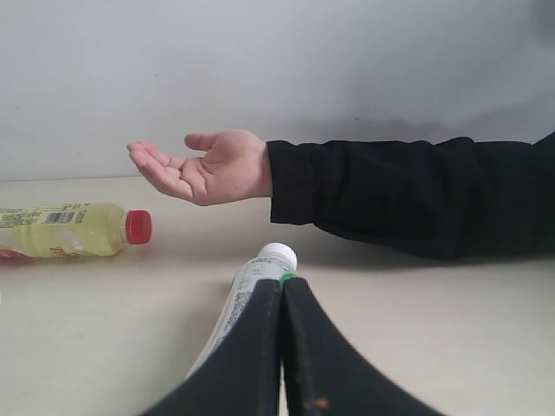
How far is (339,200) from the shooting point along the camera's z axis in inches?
15.68

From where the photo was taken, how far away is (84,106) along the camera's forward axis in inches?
26.28

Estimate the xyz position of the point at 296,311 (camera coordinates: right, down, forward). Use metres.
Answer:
(0.004, 0.027, 0.096)

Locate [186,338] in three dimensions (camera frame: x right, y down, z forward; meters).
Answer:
(-0.082, 0.134, 0.390)

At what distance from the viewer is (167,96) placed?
0.66m

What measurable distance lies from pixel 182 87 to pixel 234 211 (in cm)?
21.0

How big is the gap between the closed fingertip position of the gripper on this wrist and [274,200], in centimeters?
28.3

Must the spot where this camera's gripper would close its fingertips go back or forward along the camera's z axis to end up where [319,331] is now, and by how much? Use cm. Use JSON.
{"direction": "back", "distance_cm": 3.3}

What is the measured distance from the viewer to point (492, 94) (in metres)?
0.64

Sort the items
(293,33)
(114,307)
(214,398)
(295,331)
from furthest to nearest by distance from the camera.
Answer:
(293,33) → (114,307) → (295,331) → (214,398)

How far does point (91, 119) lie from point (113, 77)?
8.1 cm

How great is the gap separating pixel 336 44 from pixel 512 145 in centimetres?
28.5

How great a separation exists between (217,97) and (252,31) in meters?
0.11

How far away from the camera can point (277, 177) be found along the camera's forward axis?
1.301 ft

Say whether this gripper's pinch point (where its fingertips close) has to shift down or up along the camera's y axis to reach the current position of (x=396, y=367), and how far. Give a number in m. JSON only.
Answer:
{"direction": "down", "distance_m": 0.108}

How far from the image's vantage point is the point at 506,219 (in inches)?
15.78

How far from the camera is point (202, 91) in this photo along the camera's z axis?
2.131ft

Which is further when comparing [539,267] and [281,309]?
[539,267]

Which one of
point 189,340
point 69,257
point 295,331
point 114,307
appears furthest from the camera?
point 69,257

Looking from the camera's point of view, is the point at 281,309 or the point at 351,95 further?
the point at 351,95

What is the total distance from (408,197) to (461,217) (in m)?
0.06

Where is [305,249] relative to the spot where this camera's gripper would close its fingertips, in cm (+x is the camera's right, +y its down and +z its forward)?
(3.3, 3.5, 38.4)

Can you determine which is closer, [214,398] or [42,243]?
[214,398]

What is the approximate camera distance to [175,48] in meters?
0.62

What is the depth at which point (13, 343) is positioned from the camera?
39.7 centimetres

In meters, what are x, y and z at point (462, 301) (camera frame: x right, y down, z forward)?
(0.178, 0.106, 0.412)

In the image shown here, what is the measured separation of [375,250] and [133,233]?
10.97 inches
